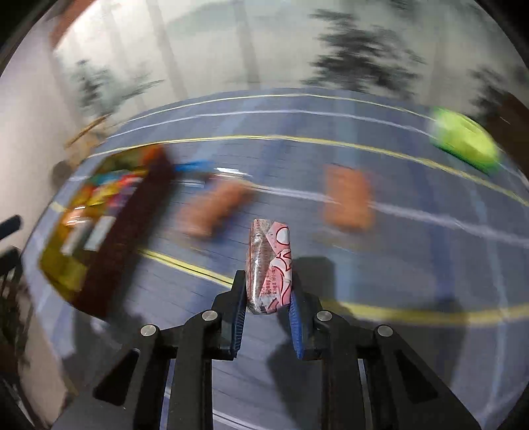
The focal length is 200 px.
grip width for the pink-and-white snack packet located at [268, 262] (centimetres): 2.3
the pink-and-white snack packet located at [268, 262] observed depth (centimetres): 10.3
